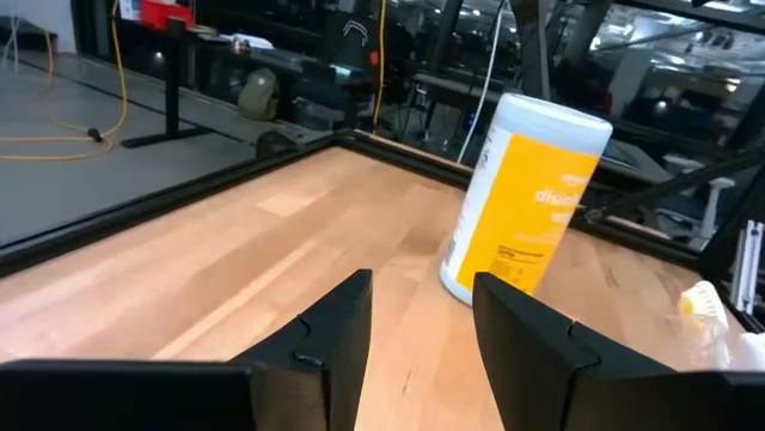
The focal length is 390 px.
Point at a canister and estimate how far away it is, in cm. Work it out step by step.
Pixel: (526, 198)
Edges: (469, 187), (568, 224)
Size in pixels = √((568 − 469)² + (224 − 187)²) = 106 px
Actual size ≈ 10.0 cm
Distance from the camera = focal length × actual size ÷ size in pixels = 390 × 10.0 ÷ 106 = 36.8 cm
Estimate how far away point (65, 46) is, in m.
4.04
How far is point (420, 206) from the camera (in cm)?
63.3
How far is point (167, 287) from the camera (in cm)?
33.2
